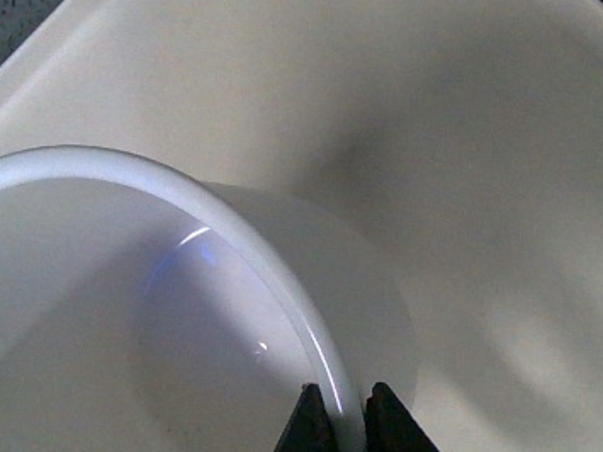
estimated depth of the point at x=573, y=255 (metres) = 0.194
estimated 3D distance, the point at x=537, y=46 to the point at x=551, y=29 (metres) = 0.006
the point at x=410, y=104 depth (metres) = 0.215
depth to the point at x=602, y=184 (metres) = 0.195
the point at x=551, y=29 depth estimate (metres) = 0.206
depth to the point at x=304, y=172 (metres) = 0.222
real distance the point at x=573, y=255 to the point at x=410, y=104 (metres) = 0.067
the point at x=473, y=72 ↔ the point at x=602, y=184 distance (metres) = 0.051
